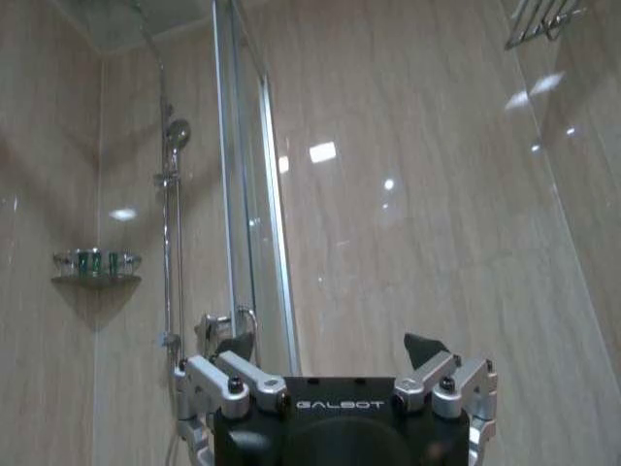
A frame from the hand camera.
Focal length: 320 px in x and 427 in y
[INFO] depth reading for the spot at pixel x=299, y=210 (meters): 1.28
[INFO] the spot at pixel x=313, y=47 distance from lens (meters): 1.40
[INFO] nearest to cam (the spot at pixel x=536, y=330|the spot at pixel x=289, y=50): spot at pixel x=536, y=330
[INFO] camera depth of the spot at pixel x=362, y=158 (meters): 1.27
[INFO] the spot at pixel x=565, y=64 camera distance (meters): 1.02
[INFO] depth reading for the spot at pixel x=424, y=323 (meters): 1.11
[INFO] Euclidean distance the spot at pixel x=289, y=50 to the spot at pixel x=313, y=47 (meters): 0.11
